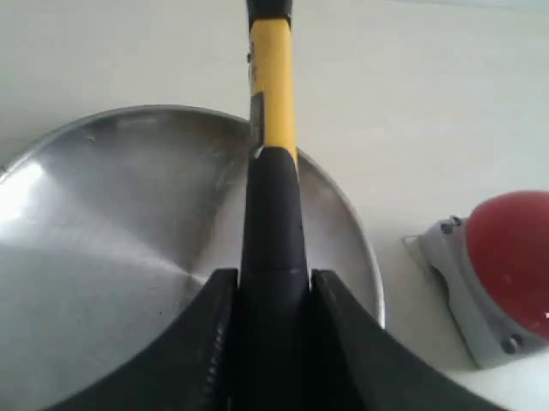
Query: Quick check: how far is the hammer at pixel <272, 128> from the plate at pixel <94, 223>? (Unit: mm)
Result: About 128 mm
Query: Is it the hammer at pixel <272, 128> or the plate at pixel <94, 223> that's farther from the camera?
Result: The plate
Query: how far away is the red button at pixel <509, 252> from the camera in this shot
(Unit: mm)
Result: About 216 mm
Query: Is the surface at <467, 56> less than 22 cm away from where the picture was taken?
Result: No
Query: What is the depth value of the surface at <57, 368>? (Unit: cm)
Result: About 17 cm
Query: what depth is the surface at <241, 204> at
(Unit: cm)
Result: About 24 cm
